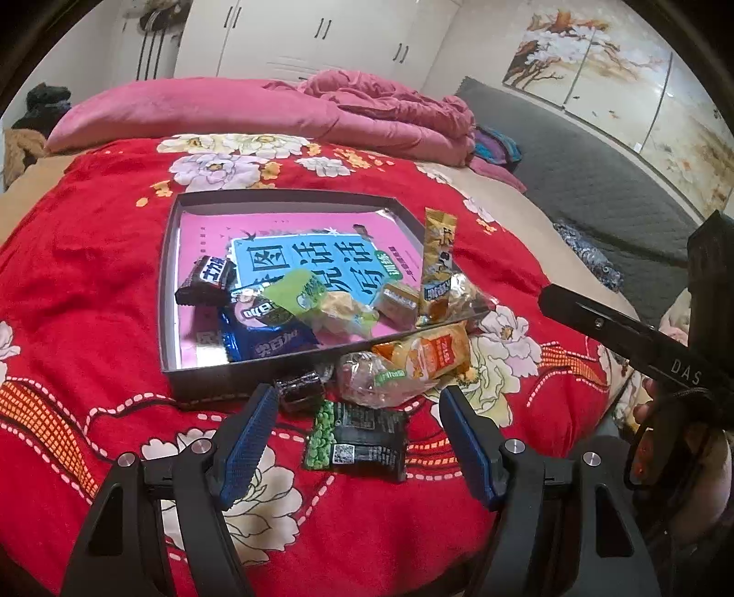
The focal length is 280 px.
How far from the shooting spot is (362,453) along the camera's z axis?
162 mm

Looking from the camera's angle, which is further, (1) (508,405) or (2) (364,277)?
(2) (364,277)

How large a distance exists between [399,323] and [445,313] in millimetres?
44

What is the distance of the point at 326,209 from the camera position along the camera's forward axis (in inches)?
14.09

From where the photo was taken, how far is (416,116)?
31.91 inches

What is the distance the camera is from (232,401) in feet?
0.563

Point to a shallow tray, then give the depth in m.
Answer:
(171, 257), 0.216 m

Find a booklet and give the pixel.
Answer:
(275, 239)

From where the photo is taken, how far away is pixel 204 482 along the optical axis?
0.193 feet

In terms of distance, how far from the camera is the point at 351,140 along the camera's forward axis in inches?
25.91

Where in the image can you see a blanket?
(92, 285)

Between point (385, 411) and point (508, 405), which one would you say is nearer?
point (385, 411)

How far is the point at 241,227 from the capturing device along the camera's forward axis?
289 mm

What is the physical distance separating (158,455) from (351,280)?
0.761 feet

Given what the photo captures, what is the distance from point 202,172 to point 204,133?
9.08 inches

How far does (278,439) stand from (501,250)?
0.464 m

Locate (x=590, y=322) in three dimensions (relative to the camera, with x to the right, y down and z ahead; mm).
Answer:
(121, 4, 114)

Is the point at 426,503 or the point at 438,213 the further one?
the point at 438,213

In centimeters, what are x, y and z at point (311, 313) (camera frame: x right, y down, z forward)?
(-3.6, -0.1, 20.3)

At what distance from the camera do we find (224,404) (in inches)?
6.59
